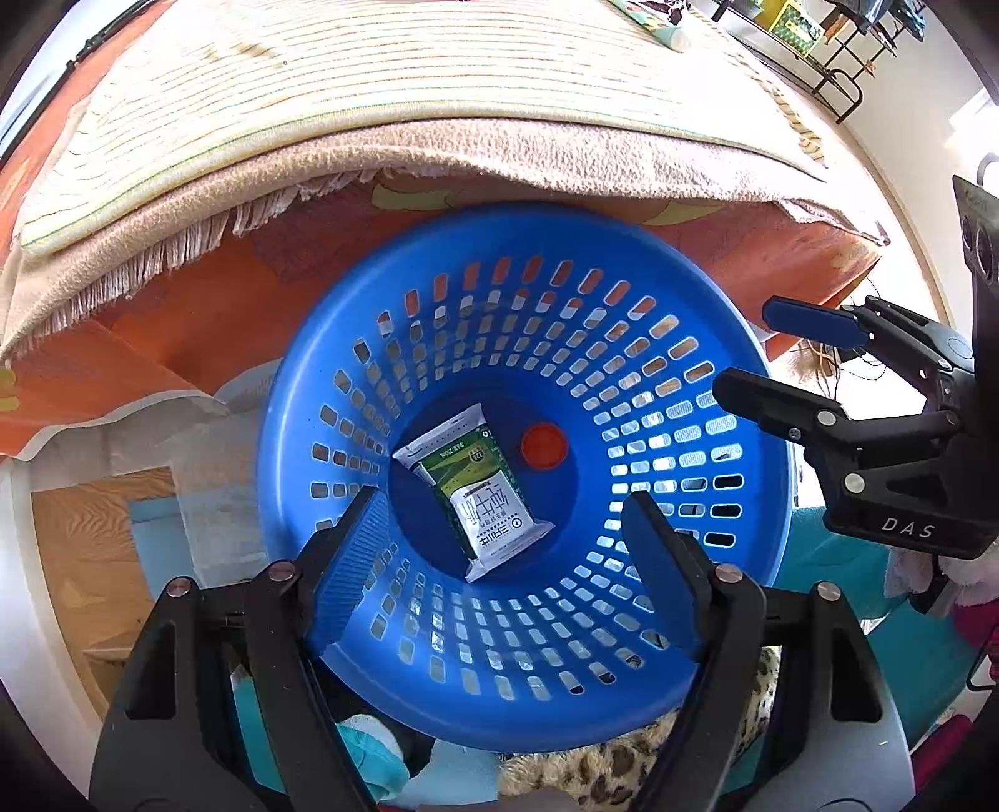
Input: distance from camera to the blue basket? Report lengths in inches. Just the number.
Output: 9.3
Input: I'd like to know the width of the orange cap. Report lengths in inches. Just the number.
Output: 1.9
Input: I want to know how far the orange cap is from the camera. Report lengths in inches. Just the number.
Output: 14.6
